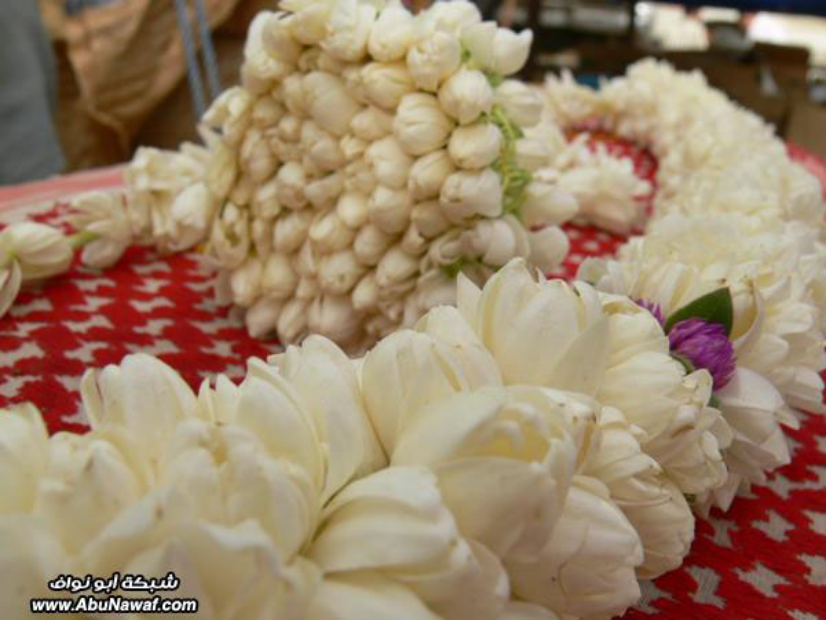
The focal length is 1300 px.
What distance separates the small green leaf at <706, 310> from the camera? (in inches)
11.3 inches
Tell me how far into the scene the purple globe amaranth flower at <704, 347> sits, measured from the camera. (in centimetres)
27.7 centimetres
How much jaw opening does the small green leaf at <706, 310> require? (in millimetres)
10 millimetres
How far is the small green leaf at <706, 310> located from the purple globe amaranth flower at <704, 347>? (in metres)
0.013 metres
